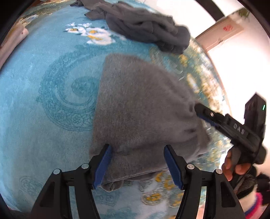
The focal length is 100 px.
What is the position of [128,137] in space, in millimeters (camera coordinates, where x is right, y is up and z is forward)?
(-9, -24, 128)

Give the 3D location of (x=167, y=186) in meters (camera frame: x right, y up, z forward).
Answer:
(0.060, -0.133, 0.165)

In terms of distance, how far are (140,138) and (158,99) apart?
0.223 feet

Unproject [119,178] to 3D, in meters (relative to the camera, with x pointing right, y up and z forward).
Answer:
(-0.021, -0.073, 0.109)

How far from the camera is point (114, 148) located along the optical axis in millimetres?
123

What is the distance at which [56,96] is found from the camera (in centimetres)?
12.4

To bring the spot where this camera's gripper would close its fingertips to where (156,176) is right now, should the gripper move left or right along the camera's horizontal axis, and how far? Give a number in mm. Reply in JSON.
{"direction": "right", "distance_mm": 36}

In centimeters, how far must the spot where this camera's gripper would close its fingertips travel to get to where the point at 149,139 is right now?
2.0

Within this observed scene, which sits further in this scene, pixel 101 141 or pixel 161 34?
pixel 161 34

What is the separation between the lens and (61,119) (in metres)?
0.12

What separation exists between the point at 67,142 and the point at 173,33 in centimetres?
40.7

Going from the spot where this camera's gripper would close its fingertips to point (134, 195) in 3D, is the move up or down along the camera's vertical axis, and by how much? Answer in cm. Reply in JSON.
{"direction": "down", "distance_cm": 9.0}

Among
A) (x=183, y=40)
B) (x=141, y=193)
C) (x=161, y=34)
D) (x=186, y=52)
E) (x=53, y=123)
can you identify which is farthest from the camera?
(x=186, y=52)

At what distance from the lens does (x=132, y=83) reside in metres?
0.15

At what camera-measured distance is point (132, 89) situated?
15.0 cm

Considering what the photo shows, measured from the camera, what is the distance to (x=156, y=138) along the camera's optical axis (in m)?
0.14

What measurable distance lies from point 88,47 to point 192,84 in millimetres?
346

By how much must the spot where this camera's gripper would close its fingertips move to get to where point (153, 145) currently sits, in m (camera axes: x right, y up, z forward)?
(0.024, -0.003, 0.008)

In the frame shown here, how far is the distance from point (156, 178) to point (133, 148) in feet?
0.28

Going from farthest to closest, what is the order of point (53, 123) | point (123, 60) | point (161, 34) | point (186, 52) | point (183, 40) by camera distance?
point (186, 52)
point (183, 40)
point (161, 34)
point (123, 60)
point (53, 123)

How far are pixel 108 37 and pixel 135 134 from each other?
0.27m

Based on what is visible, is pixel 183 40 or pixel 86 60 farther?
pixel 183 40

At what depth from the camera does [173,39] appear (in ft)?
0.81

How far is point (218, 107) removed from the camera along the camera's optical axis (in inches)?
16.53

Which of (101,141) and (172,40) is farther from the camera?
(172,40)

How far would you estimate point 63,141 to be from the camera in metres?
0.11

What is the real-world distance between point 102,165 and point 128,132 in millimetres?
57
